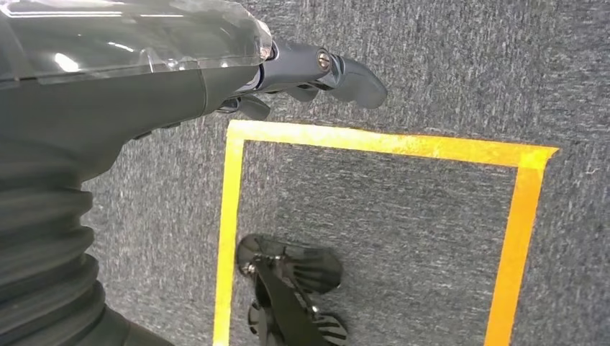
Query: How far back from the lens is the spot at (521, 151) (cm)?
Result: 36
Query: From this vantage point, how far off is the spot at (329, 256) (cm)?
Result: 41
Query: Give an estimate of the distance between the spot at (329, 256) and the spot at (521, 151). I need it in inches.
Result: 10
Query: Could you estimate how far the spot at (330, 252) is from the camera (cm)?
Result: 41
